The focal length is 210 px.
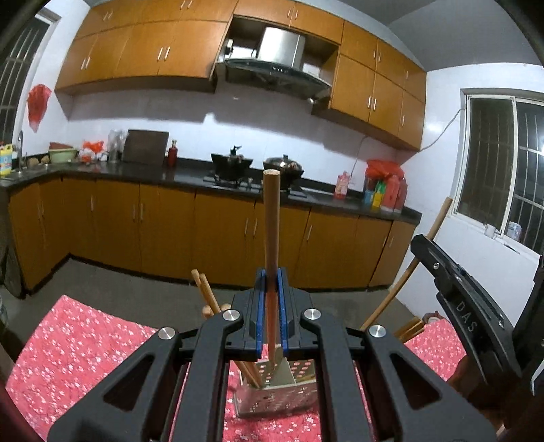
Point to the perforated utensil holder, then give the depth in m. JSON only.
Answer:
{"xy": [279, 396], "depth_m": 0.196}

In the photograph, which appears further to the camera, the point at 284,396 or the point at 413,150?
the point at 413,150

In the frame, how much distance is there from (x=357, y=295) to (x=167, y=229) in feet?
5.45

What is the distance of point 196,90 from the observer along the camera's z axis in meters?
1.43

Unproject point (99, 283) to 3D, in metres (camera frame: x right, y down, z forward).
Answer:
(-1.229, 0.450, 1.072)

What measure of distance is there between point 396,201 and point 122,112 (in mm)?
2718

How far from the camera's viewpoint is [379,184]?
1.89m

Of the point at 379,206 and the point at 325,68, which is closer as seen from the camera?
the point at 325,68

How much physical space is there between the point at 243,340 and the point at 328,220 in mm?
1441

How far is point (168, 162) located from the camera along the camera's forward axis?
5.102 feet

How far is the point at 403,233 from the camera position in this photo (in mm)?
1651

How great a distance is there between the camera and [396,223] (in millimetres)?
1599

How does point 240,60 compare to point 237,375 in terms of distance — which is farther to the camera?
point 240,60

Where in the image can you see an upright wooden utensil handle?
(271, 218)

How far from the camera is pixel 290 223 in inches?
54.82

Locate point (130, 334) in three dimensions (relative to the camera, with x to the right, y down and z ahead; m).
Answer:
(-0.283, 0.228, 0.305)

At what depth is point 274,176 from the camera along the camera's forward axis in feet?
0.28

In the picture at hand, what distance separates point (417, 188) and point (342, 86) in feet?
3.97

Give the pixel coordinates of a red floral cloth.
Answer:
(75, 343)

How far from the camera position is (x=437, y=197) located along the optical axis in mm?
1447
